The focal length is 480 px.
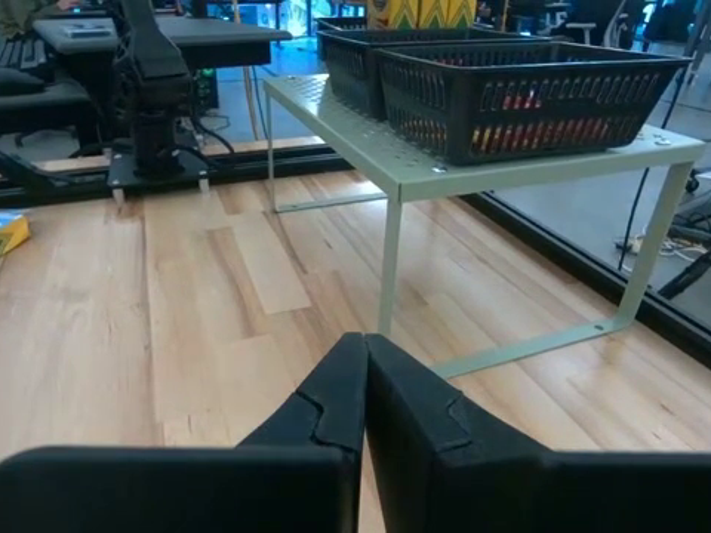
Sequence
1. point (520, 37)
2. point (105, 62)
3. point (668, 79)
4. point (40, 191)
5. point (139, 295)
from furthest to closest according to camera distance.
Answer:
point (105, 62) → point (40, 191) → point (139, 295) → point (520, 37) → point (668, 79)

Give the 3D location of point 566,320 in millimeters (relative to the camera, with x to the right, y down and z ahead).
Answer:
(176, 45, 413)

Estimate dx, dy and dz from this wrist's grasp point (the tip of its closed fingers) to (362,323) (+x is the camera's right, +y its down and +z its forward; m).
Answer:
(0.001, 0.028, 0.289)

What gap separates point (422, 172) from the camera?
0.27 metres

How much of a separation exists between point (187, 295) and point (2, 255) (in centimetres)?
21.7

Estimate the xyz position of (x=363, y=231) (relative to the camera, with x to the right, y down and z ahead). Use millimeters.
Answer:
(8, -39, 540)

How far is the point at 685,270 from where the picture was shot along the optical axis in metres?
2.08

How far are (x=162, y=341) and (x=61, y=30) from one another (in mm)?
905

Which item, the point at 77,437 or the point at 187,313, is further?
the point at 187,313

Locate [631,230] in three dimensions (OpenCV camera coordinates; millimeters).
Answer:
(1416, -187, 2550)

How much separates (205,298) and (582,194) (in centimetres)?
299.6

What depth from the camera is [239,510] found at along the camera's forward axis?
3.4 centimetres

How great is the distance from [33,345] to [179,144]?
369mm

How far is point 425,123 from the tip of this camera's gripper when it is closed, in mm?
209

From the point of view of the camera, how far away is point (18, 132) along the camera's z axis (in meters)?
0.81

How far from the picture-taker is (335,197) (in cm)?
62.0

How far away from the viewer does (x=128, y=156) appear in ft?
2.14

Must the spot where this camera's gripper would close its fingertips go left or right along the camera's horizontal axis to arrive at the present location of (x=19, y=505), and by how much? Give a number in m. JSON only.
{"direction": "left", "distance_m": 0.028}

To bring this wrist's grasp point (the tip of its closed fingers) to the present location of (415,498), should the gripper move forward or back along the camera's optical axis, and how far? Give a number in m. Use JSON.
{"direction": "back", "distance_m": 0.043}

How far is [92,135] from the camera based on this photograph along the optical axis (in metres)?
0.92

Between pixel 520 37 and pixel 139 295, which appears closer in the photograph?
pixel 520 37

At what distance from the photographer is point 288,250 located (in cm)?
49.7

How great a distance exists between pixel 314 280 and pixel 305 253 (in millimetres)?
50

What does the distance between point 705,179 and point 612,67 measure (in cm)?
334.3

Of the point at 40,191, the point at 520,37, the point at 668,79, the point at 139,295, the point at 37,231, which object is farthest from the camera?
the point at 40,191

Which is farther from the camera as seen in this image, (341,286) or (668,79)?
(341,286)

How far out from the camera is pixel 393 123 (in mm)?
336
